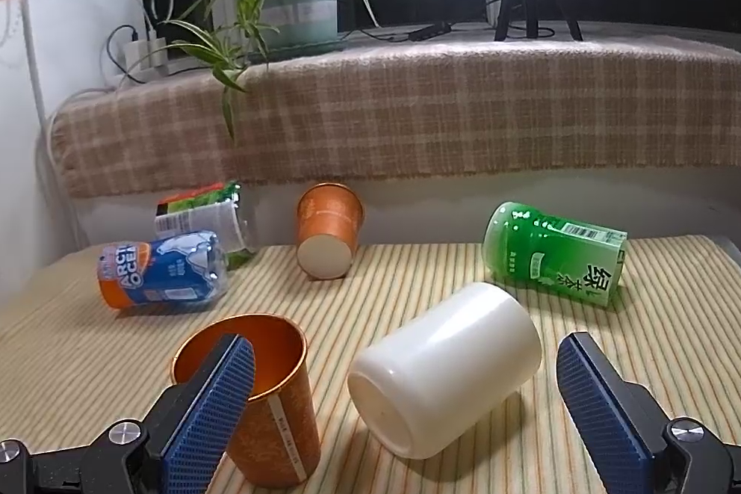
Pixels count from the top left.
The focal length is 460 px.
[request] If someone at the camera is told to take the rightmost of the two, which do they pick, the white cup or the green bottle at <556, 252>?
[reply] the green bottle
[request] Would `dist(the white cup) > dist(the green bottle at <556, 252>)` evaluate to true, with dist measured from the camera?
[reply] no
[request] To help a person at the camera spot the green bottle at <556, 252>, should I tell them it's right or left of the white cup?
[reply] right
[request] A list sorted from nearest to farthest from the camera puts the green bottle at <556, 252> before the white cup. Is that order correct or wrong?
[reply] wrong
